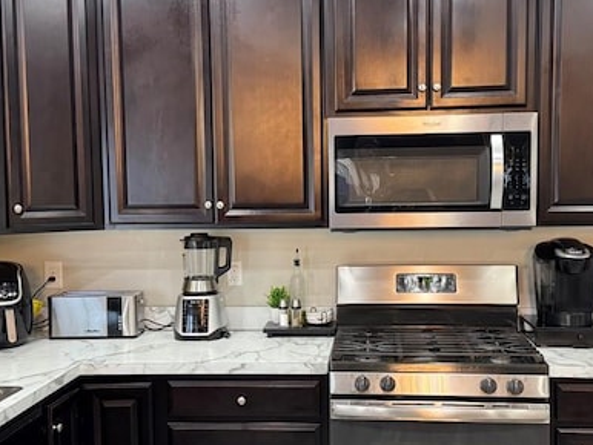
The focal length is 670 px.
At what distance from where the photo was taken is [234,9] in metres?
2.59

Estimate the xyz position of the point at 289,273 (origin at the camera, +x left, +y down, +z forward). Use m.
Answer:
(0.03, 0.23, 2.95)

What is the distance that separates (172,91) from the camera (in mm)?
2622

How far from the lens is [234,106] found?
8.55 feet

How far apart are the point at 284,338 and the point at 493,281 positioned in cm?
88

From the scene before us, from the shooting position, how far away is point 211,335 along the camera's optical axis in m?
2.72

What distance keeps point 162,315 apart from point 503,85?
1.71 m

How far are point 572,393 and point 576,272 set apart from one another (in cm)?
50

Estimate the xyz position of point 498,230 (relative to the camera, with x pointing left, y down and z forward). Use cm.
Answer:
(-86, 4, 283)

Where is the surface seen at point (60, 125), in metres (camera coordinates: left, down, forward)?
(0.88, -0.37, 2.56)

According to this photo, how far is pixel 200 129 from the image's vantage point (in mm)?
2619

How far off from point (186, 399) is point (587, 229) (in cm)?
177

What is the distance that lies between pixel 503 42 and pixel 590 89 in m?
0.37

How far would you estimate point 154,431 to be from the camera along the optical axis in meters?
2.40

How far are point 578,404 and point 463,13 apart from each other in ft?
4.70

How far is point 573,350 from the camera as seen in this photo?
242 centimetres

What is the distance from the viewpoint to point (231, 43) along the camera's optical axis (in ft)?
8.50

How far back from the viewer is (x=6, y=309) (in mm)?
2611
